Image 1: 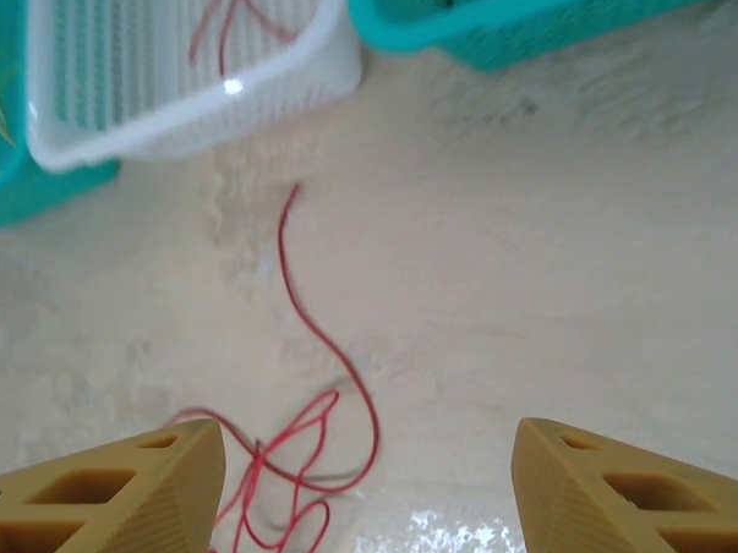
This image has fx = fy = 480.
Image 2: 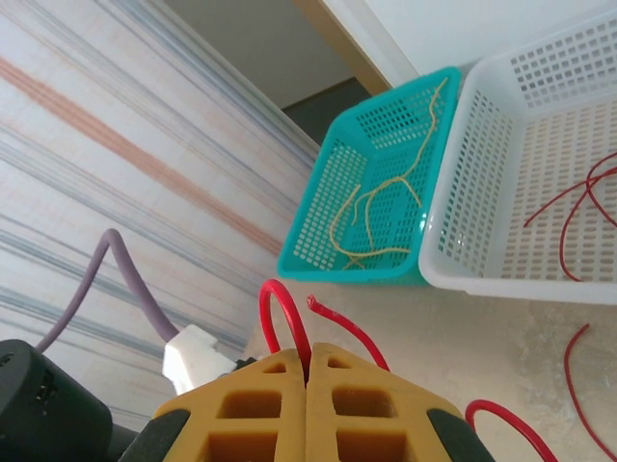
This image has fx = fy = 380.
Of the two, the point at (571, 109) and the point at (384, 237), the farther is the point at (384, 237).
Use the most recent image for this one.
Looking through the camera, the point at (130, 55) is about 27.1 inches away.
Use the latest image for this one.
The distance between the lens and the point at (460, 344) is 17.7 inches.
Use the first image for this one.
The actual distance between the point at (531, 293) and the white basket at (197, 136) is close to 10.2 inches.
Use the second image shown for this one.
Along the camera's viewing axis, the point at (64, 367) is 24.1 inches out.
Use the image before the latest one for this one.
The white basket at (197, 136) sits 13.9 inches from the camera.
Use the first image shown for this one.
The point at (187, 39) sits 16.8 inches from the camera.
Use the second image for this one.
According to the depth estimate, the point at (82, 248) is 24.9 inches from the camera.
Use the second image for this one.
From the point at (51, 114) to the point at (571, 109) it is 30.4 inches.
